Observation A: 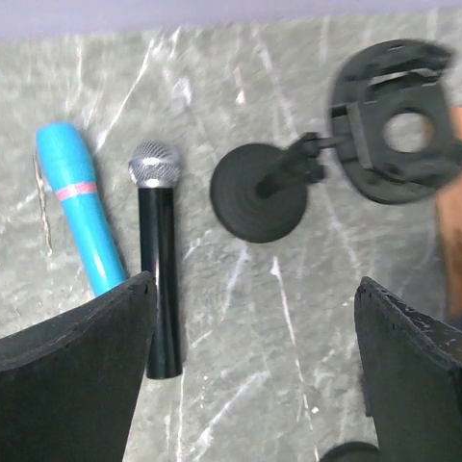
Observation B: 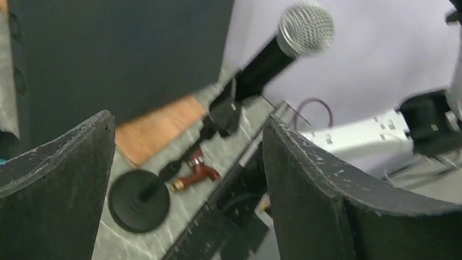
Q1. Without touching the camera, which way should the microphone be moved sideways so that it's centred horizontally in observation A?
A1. right

